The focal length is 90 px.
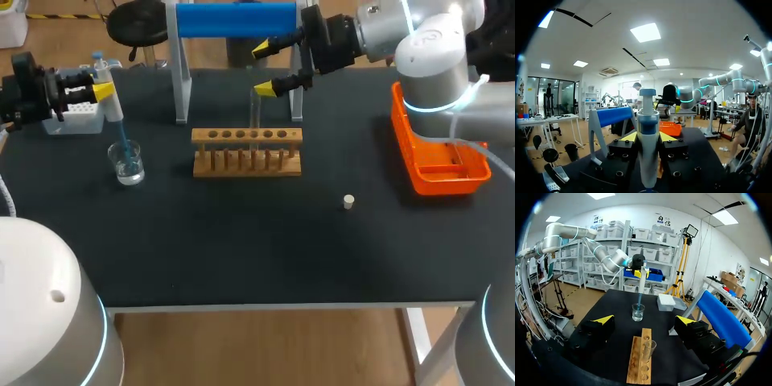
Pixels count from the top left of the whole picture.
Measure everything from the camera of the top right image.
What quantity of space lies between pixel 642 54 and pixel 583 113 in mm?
4080

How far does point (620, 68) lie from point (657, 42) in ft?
8.301

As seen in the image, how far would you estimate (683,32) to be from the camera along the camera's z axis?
138.3cm

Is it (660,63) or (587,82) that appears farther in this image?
(587,82)

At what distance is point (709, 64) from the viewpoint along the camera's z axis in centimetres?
276.4

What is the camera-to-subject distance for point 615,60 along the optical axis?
9.640 ft

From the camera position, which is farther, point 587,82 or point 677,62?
point 587,82

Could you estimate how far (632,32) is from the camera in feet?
4.817

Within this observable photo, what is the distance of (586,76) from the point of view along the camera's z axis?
12.722 ft

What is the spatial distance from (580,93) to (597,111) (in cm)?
489.3

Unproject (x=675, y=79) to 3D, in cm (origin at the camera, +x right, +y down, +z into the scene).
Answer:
(186.4, -142.7, 528.8)

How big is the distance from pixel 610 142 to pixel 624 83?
5.290m

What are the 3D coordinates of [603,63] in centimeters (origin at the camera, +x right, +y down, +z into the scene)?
(-186.4, -158.4, 302.5)

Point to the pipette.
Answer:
(648,137)

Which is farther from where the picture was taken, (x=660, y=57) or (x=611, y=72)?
(x=611, y=72)

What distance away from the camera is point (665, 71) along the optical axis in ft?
13.618

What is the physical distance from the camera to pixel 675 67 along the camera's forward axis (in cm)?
376.0

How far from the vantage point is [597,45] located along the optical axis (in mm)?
1781
